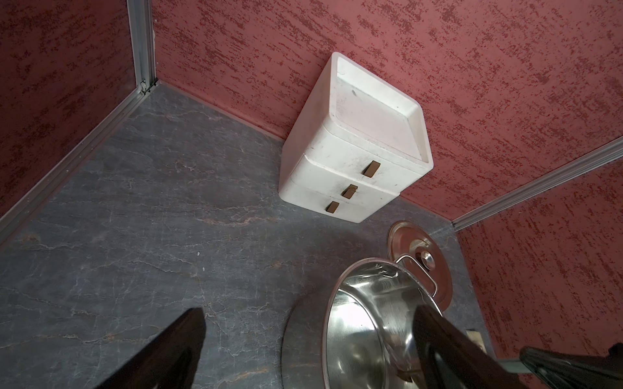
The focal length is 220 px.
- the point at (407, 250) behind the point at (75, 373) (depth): 40.1 cm
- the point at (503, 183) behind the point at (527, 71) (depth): 26.8 cm
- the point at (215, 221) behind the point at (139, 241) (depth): 7.8 cm
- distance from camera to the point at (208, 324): 36.5 cm
